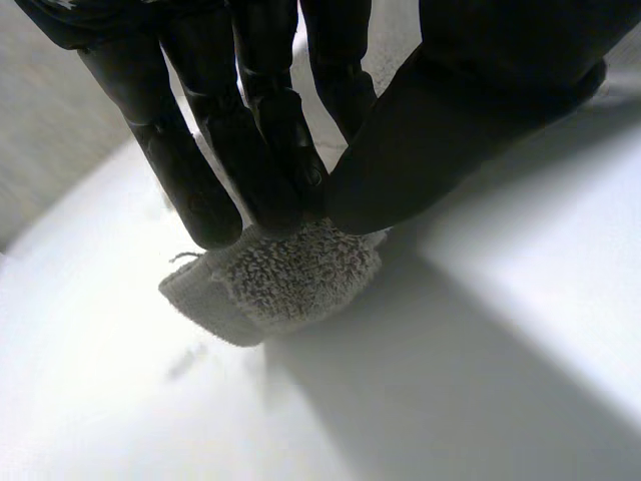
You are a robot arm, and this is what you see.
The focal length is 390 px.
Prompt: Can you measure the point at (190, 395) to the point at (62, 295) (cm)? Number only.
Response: 26.7

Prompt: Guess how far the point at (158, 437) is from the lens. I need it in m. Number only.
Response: 0.313

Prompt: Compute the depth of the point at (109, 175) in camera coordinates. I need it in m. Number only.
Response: 0.628

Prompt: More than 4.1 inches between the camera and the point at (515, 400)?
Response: yes

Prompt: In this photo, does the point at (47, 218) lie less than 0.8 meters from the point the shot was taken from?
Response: yes

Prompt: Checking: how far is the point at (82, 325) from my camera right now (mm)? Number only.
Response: 430

